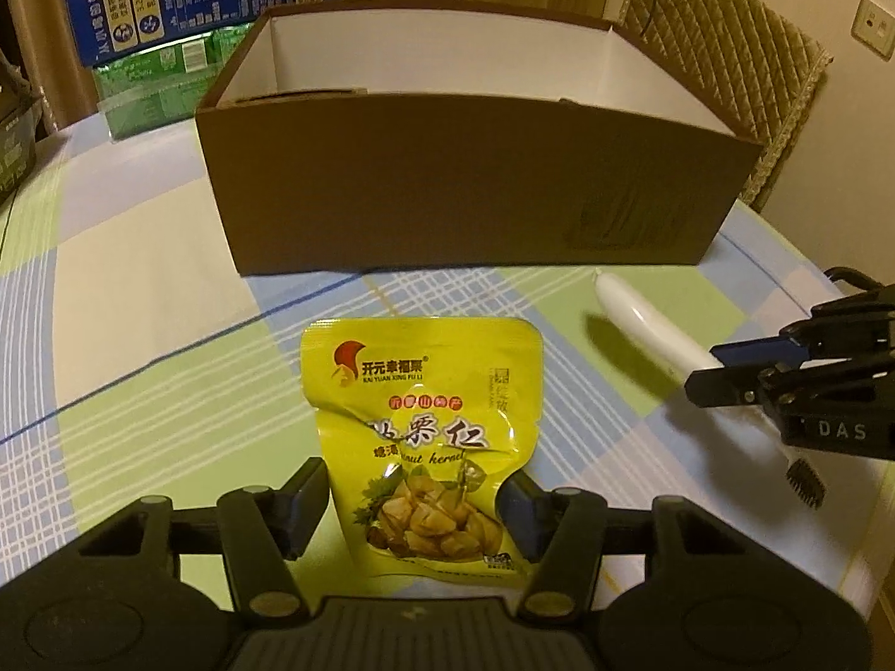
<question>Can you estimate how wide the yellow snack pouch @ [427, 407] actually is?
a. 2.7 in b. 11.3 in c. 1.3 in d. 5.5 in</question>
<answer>a</answer>
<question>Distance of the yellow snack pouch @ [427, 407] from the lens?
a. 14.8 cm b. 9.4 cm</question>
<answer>a</answer>
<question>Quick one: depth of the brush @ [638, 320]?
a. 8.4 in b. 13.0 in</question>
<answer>a</answer>
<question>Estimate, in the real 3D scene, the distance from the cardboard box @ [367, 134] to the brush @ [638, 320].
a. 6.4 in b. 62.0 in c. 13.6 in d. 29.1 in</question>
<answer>a</answer>
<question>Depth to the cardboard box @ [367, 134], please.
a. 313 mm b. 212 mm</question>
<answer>b</answer>
